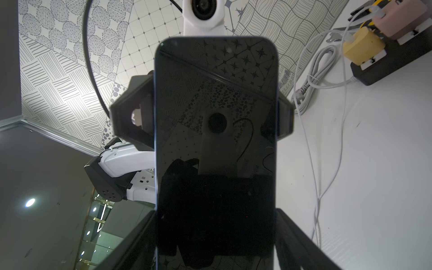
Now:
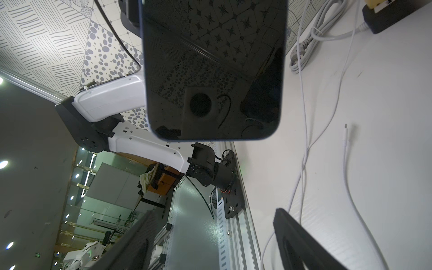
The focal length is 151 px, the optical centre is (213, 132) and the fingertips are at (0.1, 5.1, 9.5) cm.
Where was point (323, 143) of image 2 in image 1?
[333, 195]
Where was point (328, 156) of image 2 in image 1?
[339, 211]
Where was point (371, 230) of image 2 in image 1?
out of view
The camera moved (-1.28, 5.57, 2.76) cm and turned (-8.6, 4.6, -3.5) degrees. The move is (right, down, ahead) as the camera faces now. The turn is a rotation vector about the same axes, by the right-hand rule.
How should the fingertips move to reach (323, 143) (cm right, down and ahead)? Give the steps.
In image 1: (333, 195)
Lens distortion: small, but non-square pixels can throw off triangulation
Estimated depth ~ 26.7 cm
Right of the camera = (x - centre x) * depth / focal length = (323 - 213) * 26.7 / 151 = 19.5 cm
Down from the camera = (y - centre y) * depth / focal length = (143 - 132) * 26.7 / 151 = 1.9 cm
Offset = (right, down, depth) - fingertips = (19.5, 1.9, 26.7) - (0.1, 5.1, 9.5) = (19.4, -3.2, 17.2) cm
Is that point where the fingertips would close? no
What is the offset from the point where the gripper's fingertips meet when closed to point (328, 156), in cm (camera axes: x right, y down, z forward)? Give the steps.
In image 1: (339, 211)
Lens distortion: small, but non-square pixels can throw off triangulation
Estimated depth ~ 25.0 cm
Right of the camera ~ 19.0 cm
Down from the camera ~ 3.8 cm
Offset = (right, down, depth) - fingertips = (19.0, 3.8, 25.0) - (0.1, 5.1, 9.5) = (18.9, -1.3, 15.5) cm
Is that point where the fingertips would close? no
